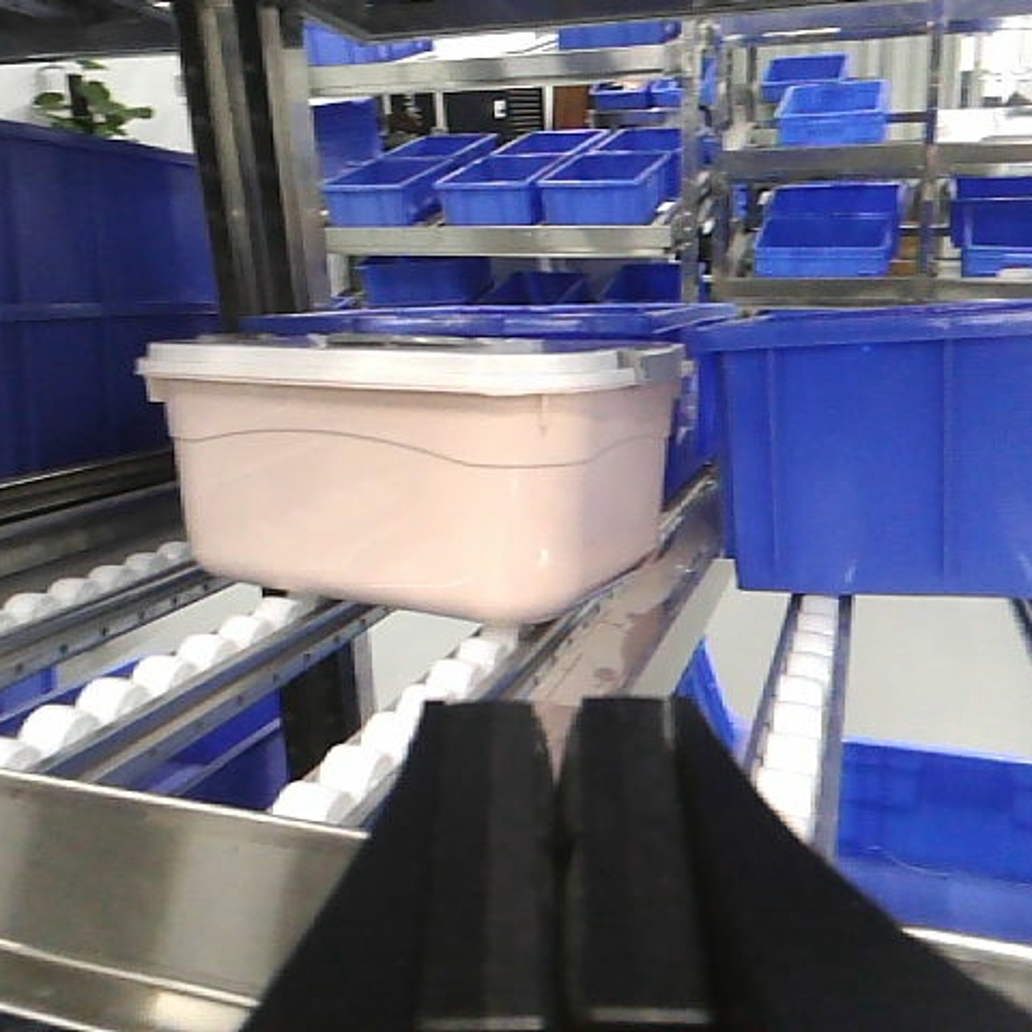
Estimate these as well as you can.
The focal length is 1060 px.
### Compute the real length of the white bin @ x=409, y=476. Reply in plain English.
Around 11.8 in long.

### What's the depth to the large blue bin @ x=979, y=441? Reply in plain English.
Its depth is about 24.9 in.

